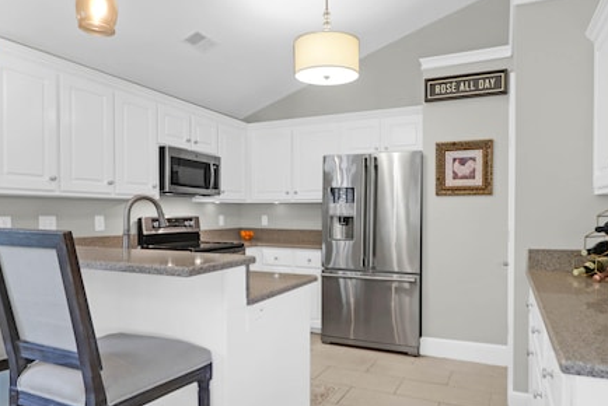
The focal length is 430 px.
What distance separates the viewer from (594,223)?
2309mm

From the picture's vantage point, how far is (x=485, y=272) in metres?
3.50

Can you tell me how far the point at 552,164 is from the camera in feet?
7.90

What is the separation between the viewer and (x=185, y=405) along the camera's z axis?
1.67 meters

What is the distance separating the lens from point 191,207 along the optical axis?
15.5 ft

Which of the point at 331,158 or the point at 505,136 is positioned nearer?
the point at 505,136

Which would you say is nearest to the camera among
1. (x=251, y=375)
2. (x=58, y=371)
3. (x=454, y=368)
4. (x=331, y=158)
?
(x=58, y=371)

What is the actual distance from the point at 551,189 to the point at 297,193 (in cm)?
275

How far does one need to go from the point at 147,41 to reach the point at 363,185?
2150mm

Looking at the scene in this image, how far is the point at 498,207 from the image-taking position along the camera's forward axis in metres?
3.47

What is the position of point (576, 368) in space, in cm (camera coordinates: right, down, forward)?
(60, 37, 91)

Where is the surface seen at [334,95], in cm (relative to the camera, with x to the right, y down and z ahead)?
(35, -121, 489)

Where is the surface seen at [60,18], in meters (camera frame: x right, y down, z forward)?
(-1.61, -1.22, 2.96)

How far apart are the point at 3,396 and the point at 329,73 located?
246 cm

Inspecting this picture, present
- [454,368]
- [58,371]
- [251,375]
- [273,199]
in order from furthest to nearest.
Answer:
[273,199], [454,368], [251,375], [58,371]

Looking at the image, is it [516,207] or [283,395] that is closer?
[283,395]

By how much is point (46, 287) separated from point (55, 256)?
0.12m

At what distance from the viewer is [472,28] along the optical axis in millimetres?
4183

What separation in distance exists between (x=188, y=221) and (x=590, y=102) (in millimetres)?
3415

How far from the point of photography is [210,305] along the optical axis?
1.63 m

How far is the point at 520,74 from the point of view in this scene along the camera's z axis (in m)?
2.50

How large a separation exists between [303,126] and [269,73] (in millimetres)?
649

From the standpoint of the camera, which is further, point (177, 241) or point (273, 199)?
point (273, 199)
